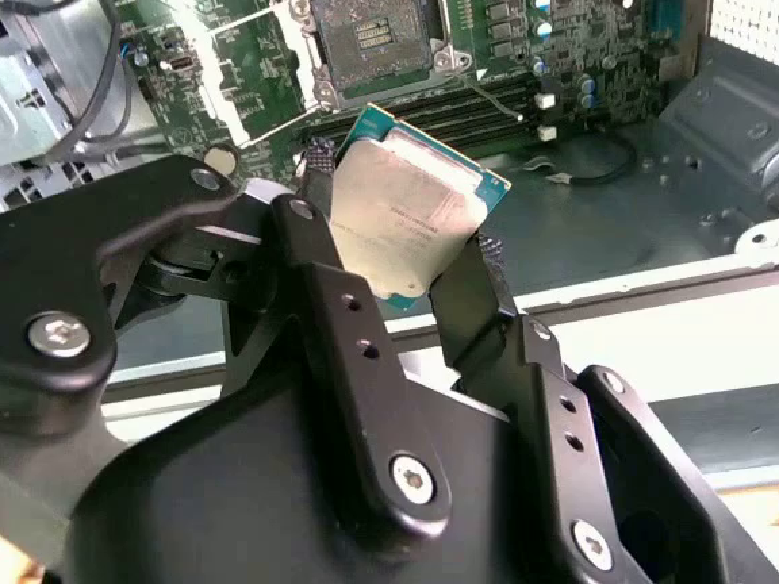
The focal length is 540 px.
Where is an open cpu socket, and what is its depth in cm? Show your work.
Location: (369, 34)
Endpoints: (290, 48), (446, 10)
Span in the image = sqrt((446 - 290)**2 + (48 - 10)**2) = 161 px
Physical span ~ 8.9 cm
Depth = focal length * physical span / span in the image = 540 * 8.9 / 161 = 29.9 cm
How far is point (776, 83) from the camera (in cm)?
21.9
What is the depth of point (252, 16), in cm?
29.9
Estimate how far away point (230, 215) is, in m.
0.11
